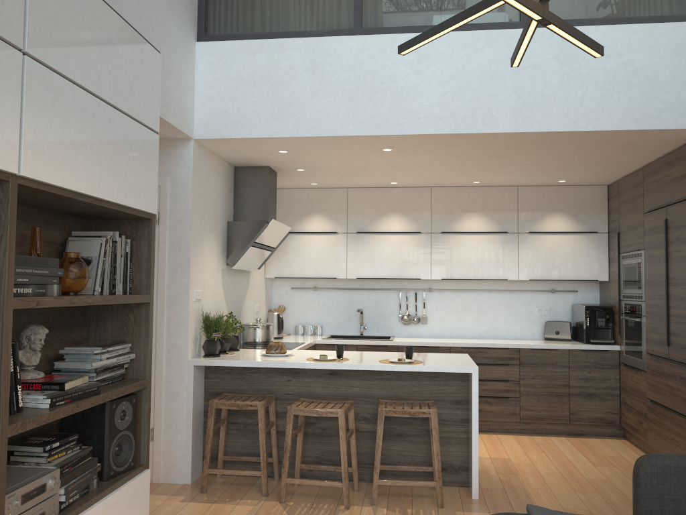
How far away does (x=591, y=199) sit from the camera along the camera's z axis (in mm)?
5870

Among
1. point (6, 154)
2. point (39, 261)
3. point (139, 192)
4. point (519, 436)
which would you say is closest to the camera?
point (6, 154)

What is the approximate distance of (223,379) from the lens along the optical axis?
4.32 metres

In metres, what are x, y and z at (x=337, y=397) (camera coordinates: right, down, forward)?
(-0.04, 1.00, 4.21)

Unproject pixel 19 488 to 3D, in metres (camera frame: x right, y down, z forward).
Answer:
(-1.04, 0.74, 1.90)

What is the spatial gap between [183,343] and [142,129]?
74.6 inches

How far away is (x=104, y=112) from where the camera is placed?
234 cm

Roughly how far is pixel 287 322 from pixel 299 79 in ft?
10.1

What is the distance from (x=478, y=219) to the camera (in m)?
5.99

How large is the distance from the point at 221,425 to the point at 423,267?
2.74m

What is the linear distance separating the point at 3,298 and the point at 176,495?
8.20ft

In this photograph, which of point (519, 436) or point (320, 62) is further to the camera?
point (519, 436)

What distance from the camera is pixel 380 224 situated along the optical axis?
6108 millimetres

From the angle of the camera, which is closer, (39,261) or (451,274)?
(39,261)

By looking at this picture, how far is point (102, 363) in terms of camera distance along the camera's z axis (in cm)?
249

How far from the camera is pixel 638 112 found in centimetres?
385

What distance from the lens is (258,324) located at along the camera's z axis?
5227mm

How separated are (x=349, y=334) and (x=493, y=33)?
3.49 metres

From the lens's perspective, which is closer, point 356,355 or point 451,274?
point 356,355

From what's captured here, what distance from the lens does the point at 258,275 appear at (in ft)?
19.6

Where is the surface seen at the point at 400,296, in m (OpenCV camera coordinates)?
(0.61, 0.41, 6.32)

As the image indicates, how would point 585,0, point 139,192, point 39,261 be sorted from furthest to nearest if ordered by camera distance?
1. point 585,0
2. point 139,192
3. point 39,261

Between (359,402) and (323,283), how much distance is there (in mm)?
2414
